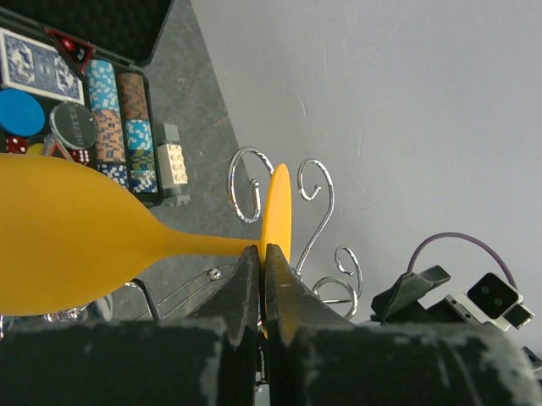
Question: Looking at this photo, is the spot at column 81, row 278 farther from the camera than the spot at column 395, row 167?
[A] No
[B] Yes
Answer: [A]

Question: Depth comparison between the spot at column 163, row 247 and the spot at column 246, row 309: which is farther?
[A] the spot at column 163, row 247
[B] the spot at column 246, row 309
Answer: [A]

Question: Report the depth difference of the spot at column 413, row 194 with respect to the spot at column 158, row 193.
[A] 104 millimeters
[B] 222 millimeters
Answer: [B]

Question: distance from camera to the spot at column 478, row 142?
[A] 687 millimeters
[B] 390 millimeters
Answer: [A]

